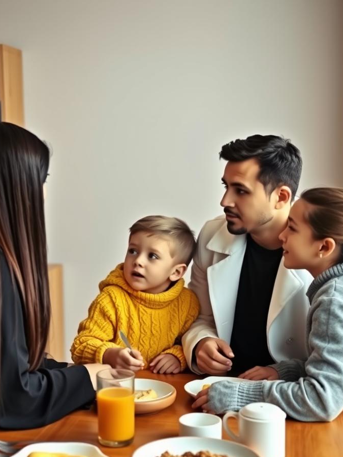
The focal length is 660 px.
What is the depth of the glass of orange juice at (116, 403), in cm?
124.6
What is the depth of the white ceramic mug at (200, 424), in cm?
125.4
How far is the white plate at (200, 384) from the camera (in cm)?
159.3
